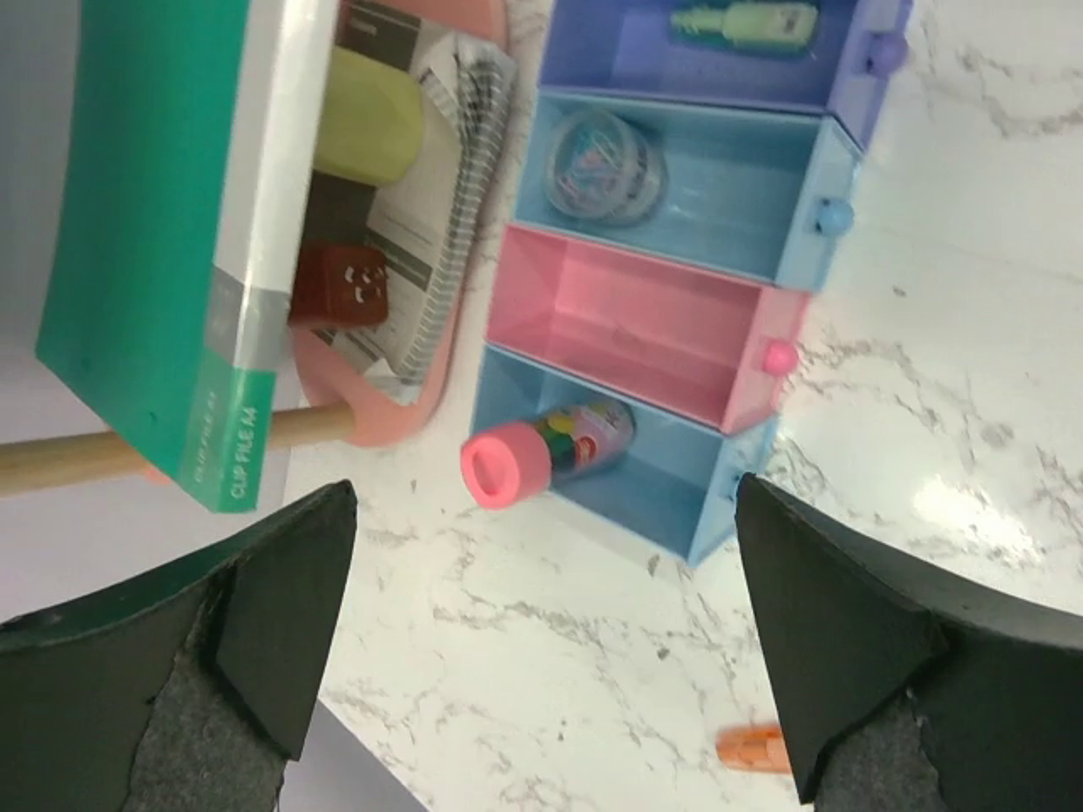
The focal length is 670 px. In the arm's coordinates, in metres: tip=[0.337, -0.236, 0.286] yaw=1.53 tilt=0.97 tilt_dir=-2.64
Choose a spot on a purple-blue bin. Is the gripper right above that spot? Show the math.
Purple-blue bin: pixel (611, 46)
Going straight down, the gripper lands at: (845, 403)
Error right in the image ≈ -0.137 m
Error up in the image ≈ 0.217 m
Image right, in the arm's axes = (cos(yaw), sin(yaw)) = (cos(1.53), sin(1.53)) = (0.041, 0.999)
Image up, in the arm's axes = (-sin(yaw), cos(yaw)) = (-0.999, 0.041)
Move = error right * image right + error up * image up = -0.137 * (0.041, 0.999) + 0.217 * (-0.999, 0.041) = (-0.222, -0.128) m
New position = tip + move = (0.337, -0.236) + (-0.222, -0.128) = (0.115, -0.364) m
Length of the move = sqrt((-0.222)^2 + (-0.128)^2) = 0.256 m
Lined up (within 0.02 m)? 0.256 >= 0.02, so no
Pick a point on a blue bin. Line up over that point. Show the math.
Blue bin: pixel (753, 207)
Going straight down, the gripper lands at: (845, 403)
Error right in the image ≈ -0.052 m
Error up in the image ≈ 0.111 m
Image right, in the arm's axes = (cos(yaw), sin(yaw)) = (cos(1.53), sin(1.53)) = (0.041, 0.999)
Image up, in the arm's axes = (-sin(yaw), cos(yaw)) = (-0.999, 0.041)
Move = error right * image right + error up * image up = -0.052 * (0.041, 0.999) + 0.111 * (-0.999, 0.041) = (-0.113, -0.047) m
New position = tip + move = (0.337, -0.236) + (-0.113, -0.047) = (0.224, -0.283) m
Length of the move = sqrt((-0.113)^2 + (-0.047)^2) = 0.122 m
Lined up to begin with (within 0.02 m)? 0.122 >= 0.02, so no
